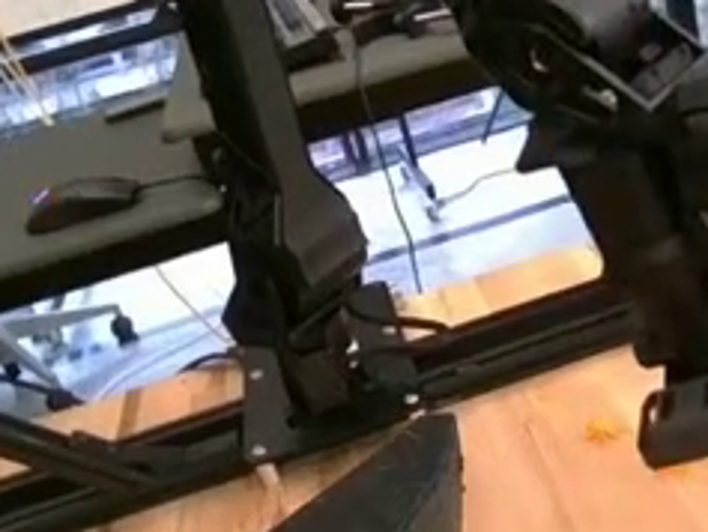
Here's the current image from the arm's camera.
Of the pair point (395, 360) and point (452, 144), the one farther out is point (452, 144).
